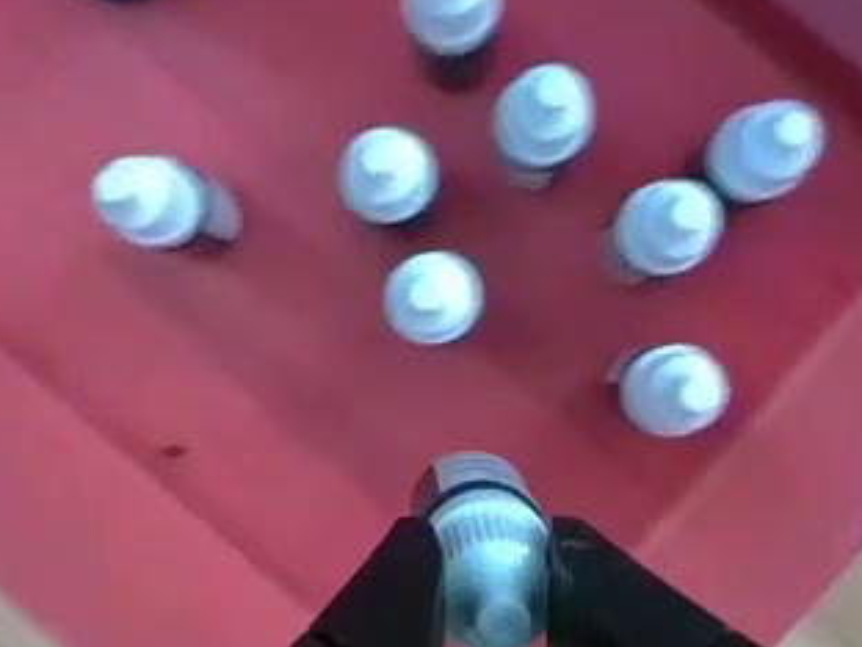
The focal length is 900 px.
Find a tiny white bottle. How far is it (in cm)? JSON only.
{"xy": [669, 214], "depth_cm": 15.7}
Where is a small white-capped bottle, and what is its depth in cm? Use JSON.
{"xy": [542, 120], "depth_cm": 16.0}
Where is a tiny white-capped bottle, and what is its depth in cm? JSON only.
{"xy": [388, 175], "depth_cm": 16.4}
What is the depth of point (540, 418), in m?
0.205
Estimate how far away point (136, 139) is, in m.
0.212
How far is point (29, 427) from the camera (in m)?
0.208
